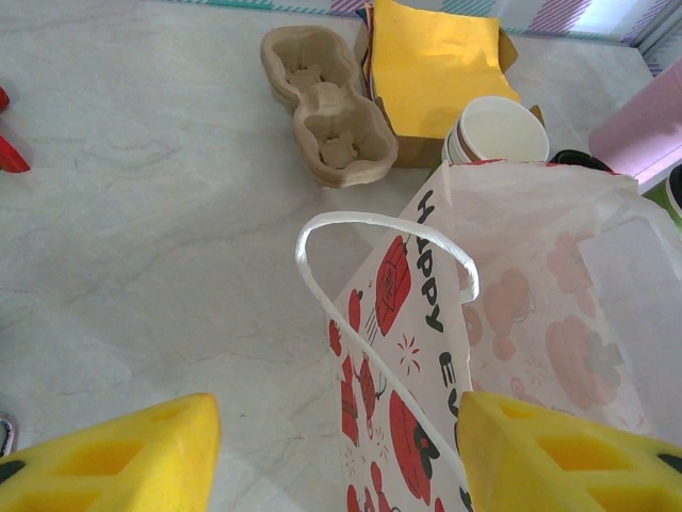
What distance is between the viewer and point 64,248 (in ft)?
1.300

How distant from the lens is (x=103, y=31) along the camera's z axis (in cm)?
51.0

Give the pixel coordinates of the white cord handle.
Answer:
[359, 218]

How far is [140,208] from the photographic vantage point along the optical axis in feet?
1.406

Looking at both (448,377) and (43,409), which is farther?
(43,409)

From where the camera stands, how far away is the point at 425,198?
20.6 cm

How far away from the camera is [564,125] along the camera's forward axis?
62.2 centimetres

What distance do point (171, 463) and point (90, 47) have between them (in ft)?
1.901

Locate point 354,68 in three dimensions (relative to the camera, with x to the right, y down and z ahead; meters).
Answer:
(0.023, -0.221, 0.490)

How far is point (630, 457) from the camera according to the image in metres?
0.062

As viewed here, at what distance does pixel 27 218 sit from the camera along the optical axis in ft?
1.312

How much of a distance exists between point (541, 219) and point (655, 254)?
65 millimetres

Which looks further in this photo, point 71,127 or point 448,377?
point 71,127

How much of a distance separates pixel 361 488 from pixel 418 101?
0.431 metres

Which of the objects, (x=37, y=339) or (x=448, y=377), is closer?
(x=448, y=377)

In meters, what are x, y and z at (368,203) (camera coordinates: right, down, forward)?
(0.039, -0.063, 0.491)

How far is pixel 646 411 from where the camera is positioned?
8.58 inches

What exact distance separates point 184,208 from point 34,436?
23.8 centimetres
